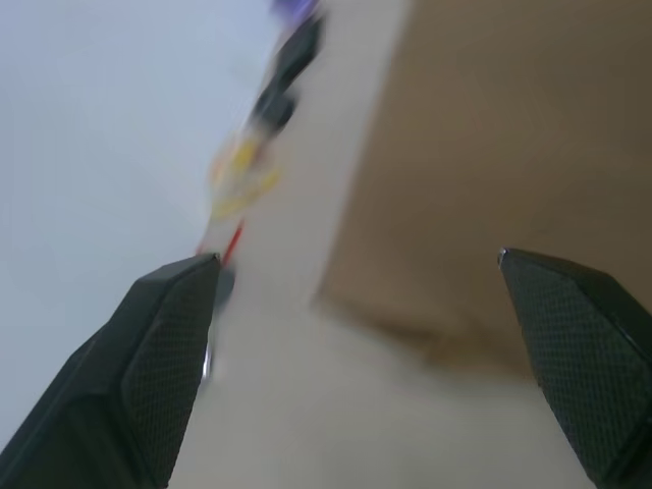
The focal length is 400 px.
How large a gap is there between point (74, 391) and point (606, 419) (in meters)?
0.082

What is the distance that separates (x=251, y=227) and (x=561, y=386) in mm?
450

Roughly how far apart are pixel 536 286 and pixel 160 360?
7.5 cm

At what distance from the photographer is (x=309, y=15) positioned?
649 mm

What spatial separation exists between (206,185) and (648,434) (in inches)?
25.55

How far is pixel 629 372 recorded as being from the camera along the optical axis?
60mm

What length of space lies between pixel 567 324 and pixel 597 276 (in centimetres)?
1.1

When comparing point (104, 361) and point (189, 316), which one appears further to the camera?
point (189, 316)

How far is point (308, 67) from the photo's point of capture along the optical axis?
56.0cm

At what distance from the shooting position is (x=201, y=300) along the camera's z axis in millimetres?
85

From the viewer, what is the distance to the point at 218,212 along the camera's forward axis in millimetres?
601

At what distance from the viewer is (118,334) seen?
6.2 cm

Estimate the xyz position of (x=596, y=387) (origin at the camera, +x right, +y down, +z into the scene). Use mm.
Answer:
(46, 24, 67)

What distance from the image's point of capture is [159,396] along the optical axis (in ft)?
0.214

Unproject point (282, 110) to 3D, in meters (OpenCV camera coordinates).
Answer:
(-0.058, -0.182, 0.533)

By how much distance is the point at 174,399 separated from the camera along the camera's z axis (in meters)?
0.071

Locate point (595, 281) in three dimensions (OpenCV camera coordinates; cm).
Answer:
(5.0, 0.7, 7.3)

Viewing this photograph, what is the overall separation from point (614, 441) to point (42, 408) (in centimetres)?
8.7

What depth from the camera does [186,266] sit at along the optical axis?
83 mm
